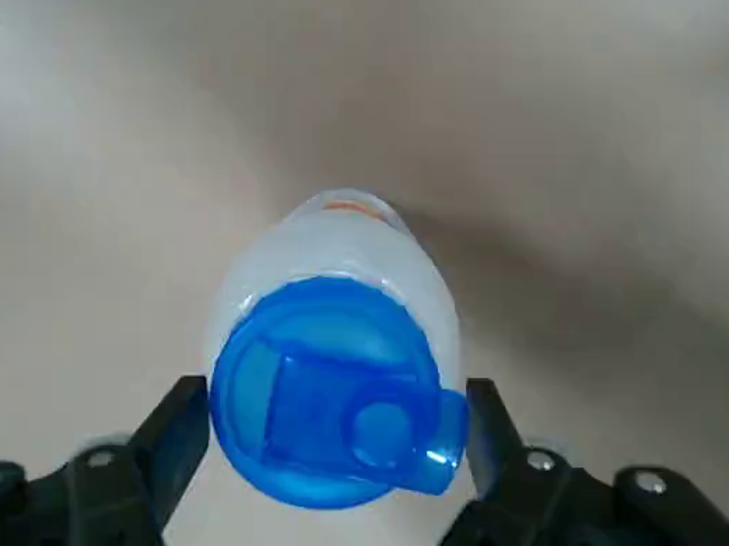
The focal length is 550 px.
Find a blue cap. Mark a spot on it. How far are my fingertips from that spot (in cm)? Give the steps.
Where the fingertips would meet: pixel (338, 394), depth ≈ 15.6 cm
Blue cap: pixel (332, 412), depth ≈ 13.3 cm
Ahead = object depth - fingertip depth = 13.3 - 15.6 = -2.3 cm
Right of the fingertips ≈ 0.0 cm
Down from the fingertips ≈ -0.3 cm
Distance = sqrt(ahead^2 + right^2 + down^2) = sqrt((-2.3)^2 + 0.0^2 + (-0.3)^2) = 2.3 cm
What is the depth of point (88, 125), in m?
0.375
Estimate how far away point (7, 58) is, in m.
0.370
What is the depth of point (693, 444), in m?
0.403
